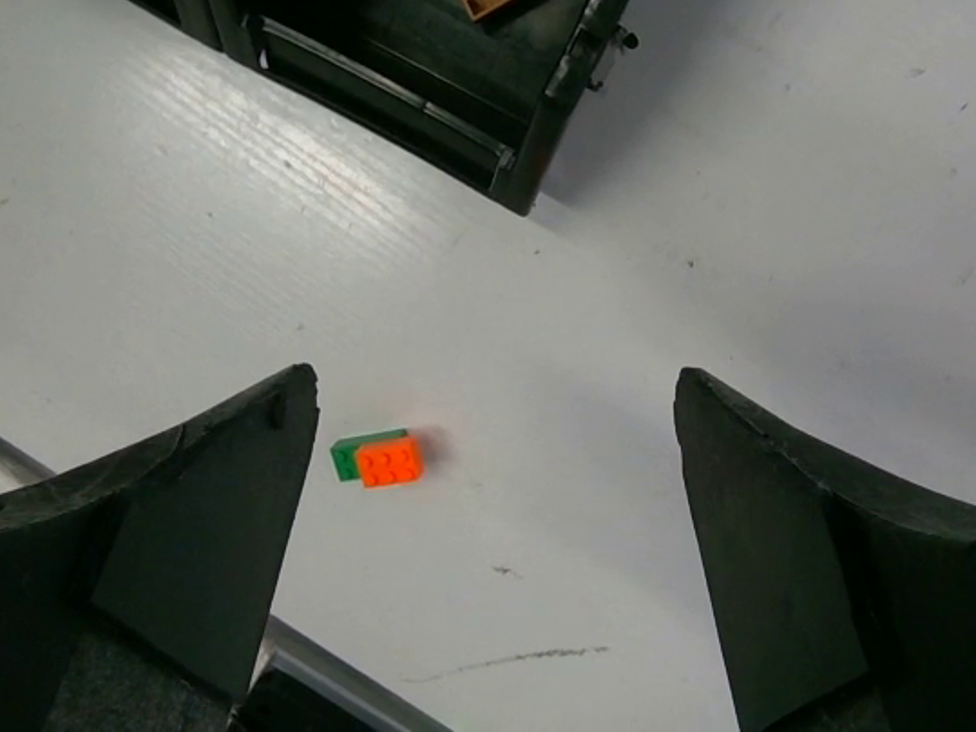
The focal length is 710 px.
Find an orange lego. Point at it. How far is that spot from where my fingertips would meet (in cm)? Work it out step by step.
Where the fingertips would meet: at (491, 382), depth ≈ 14.9 cm
Orange lego: at (392, 461), depth ≈ 28.8 cm
Ahead = object depth - fingertip depth = 28.8 - 14.9 = 13.9 cm
Right of the fingertips ≈ -4.5 cm
Down from the fingertips ≈ 4.9 cm
Straight-line distance = √(ahead² + right² + down²) = √(13.9² + (-4.5)² + 4.9²) = 15.4 cm
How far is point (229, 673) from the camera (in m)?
0.106
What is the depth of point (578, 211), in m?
0.271
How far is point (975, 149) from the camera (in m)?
0.244
